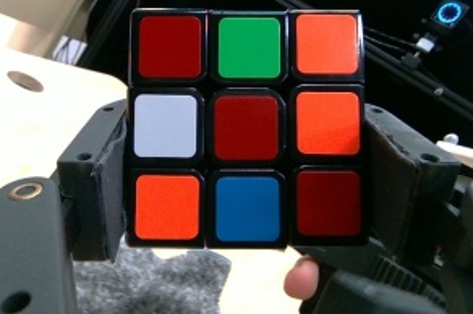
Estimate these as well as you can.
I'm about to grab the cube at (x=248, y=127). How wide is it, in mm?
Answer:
Around 60 mm.
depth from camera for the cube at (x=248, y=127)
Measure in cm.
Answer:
Around 9.0 cm.
